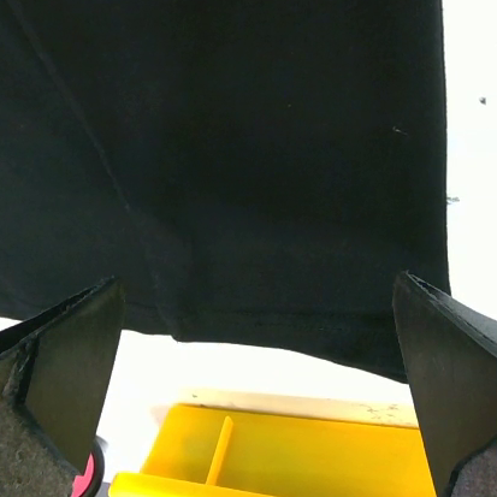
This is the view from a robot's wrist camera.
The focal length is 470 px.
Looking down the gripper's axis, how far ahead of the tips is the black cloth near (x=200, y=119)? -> approximately 45 millimeters
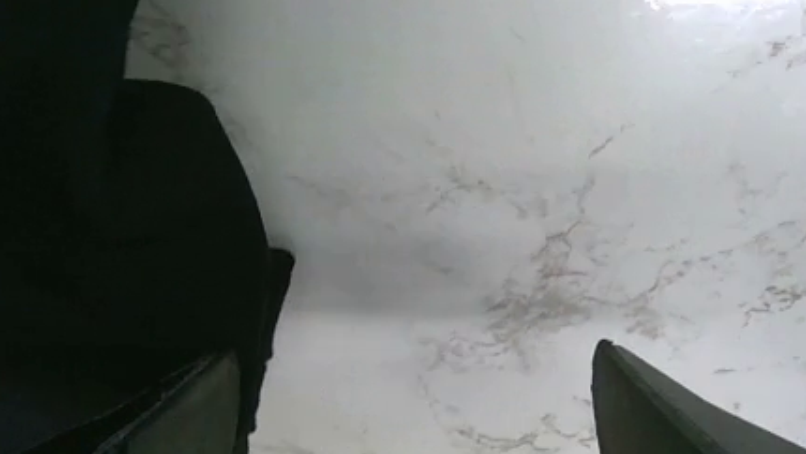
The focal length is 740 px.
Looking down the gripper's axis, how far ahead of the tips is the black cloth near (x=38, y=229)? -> approximately 28 millimeters
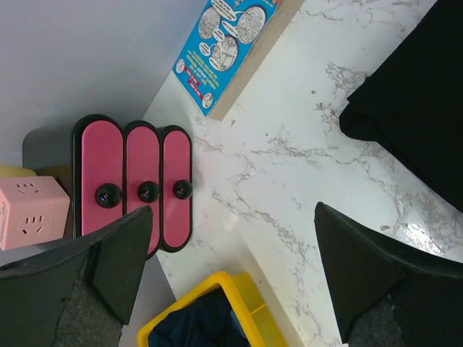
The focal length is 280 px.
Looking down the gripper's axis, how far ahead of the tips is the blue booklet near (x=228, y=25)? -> approximately 315 millimeters
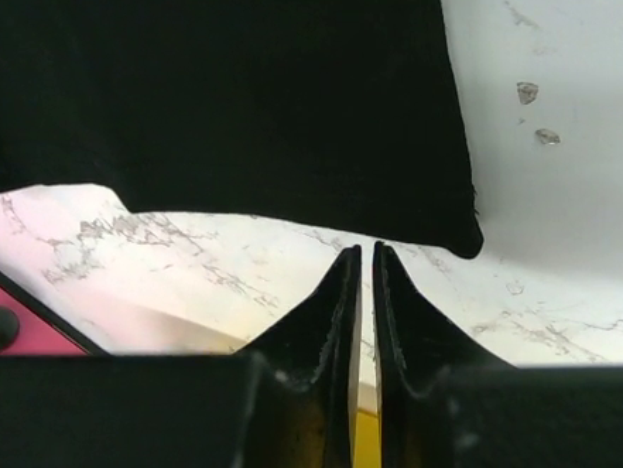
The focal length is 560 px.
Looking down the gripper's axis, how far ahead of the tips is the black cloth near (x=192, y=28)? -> approximately 48 millimeters
